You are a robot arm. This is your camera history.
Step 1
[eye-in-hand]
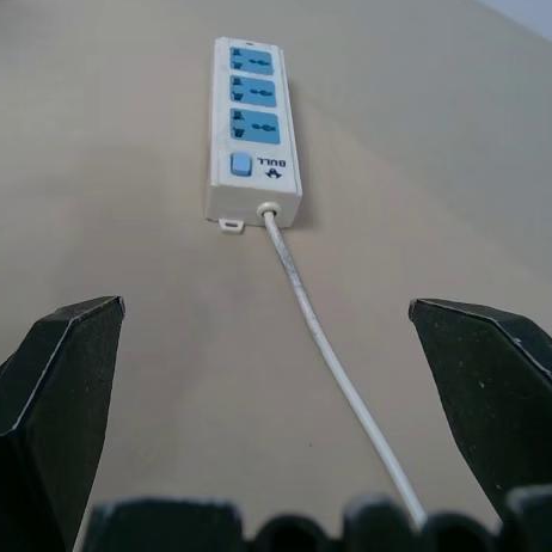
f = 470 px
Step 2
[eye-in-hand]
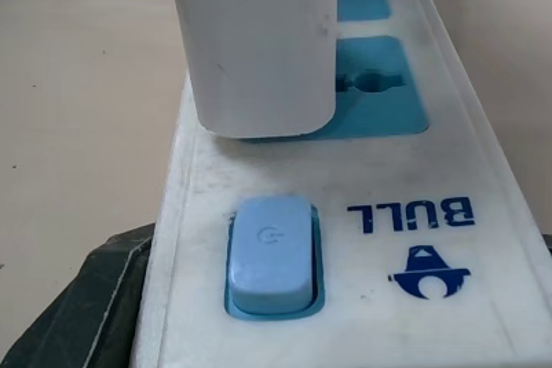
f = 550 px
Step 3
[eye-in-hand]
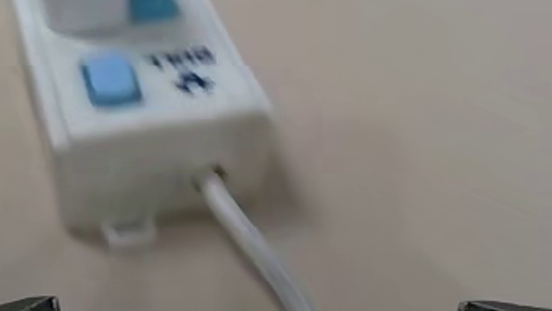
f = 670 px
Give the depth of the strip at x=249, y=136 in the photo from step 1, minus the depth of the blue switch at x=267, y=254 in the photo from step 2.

251mm

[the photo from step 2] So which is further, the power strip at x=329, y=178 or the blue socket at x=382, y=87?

the blue socket

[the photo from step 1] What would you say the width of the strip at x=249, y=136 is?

60mm

